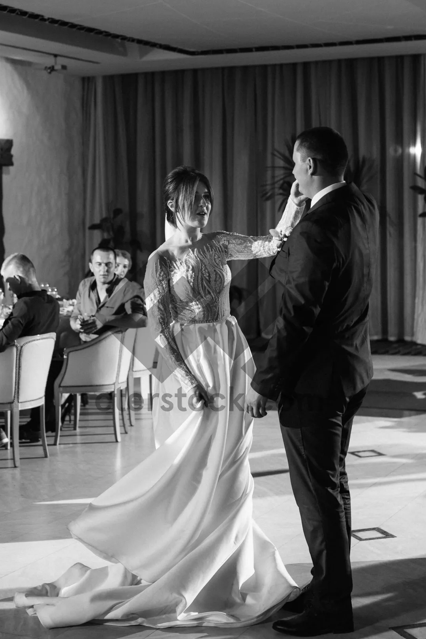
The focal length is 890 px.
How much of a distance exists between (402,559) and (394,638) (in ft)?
2.68

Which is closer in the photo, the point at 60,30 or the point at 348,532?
the point at 348,532

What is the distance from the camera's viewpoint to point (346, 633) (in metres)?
3.01

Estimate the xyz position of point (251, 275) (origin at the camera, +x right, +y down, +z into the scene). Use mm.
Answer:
(526, -601, 12141)

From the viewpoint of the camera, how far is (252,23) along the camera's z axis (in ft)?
29.2

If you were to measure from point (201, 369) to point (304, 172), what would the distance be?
816 mm

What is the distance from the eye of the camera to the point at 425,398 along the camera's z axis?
771 centimetres

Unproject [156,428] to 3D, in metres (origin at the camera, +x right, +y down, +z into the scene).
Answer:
(-0.21, 0.41, 3.34)

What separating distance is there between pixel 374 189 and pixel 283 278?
8703mm

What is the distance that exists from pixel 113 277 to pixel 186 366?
12.8 ft

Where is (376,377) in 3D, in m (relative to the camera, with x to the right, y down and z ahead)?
(1.62, 0.57, 8.84)

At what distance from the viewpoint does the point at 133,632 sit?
305 centimetres

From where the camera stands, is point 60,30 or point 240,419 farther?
point 60,30

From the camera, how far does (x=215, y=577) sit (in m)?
3.19

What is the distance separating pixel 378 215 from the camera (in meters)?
2.97

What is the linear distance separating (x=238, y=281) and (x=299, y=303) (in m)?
9.38

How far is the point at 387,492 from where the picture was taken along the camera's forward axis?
15.9 feet

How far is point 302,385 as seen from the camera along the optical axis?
2.88m

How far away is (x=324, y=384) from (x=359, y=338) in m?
0.20

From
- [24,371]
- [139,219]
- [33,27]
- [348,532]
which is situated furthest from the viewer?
[139,219]

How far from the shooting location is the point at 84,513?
3.29 m

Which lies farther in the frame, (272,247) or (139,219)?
(139,219)

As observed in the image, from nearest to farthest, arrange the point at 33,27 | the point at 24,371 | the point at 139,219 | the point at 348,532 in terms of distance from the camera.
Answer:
the point at 348,532 → the point at 24,371 → the point at 33,27 → the point at 139,219
